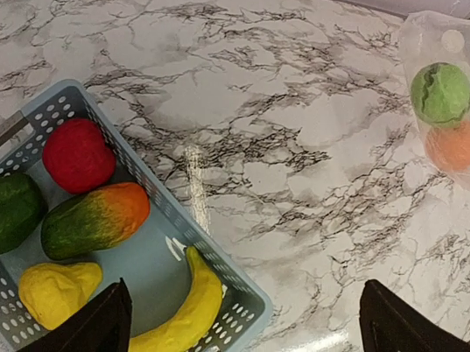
Suppose the red fruit at (x=77, y=156) stays put and the green ball at (x=442, y=93) gets nudged away from it. Seen from the camera, does the green ball at (x=442, y=93) slide right or left?
A: left B: right

B

Is this statement true or false: the red fruit at (x=77, y=156) is not to the left of the green ball at (x=442, y=93)?
A: true B: false

B

Swiping the banana at (x=185, y=308) away from the gripper: right or left, from the camera's view?
A: left B: right

A

